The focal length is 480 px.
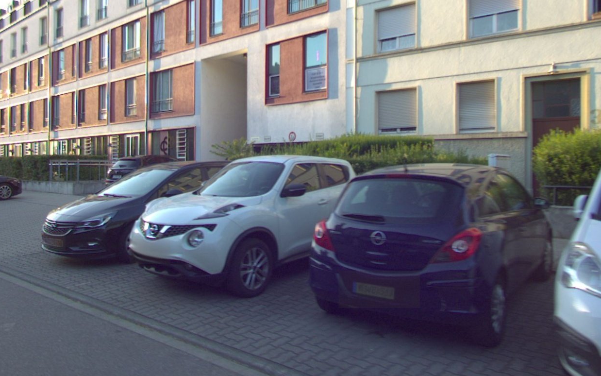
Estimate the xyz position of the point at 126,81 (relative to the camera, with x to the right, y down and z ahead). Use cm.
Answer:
(-1124, -667, 3017)

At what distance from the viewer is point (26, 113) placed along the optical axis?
40.9 m

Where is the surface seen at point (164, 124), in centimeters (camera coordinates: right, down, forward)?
(-792, -359, 2737)

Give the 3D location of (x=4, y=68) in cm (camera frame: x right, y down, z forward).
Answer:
(-2890, -1131, 4448)

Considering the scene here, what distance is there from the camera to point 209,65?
2571 centimetres

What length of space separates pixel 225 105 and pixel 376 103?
36.8ft

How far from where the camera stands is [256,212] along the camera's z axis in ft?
18.2

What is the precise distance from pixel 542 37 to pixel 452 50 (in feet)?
8.84

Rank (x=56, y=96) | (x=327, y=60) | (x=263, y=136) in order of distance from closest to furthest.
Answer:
(x=327, y=60)
(x=263, y=136)
(x=56, y=96)

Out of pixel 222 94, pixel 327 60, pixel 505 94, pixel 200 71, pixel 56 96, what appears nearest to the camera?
pixel 505 94

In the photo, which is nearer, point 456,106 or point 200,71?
point 456,106

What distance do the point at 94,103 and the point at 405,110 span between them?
23.7 m

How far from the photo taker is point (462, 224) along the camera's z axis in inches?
159

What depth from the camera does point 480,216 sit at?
4.20m

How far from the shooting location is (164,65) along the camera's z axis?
89.1ft

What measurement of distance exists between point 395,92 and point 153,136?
53.1ft

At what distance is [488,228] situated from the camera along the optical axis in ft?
13.5

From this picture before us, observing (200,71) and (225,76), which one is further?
(225,76)

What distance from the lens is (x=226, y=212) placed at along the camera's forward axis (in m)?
5.41

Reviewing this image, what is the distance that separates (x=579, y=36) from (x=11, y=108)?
46.2 metres

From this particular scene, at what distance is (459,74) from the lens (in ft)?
54.5

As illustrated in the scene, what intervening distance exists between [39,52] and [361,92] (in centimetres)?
3249

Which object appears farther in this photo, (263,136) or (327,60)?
(263,136)
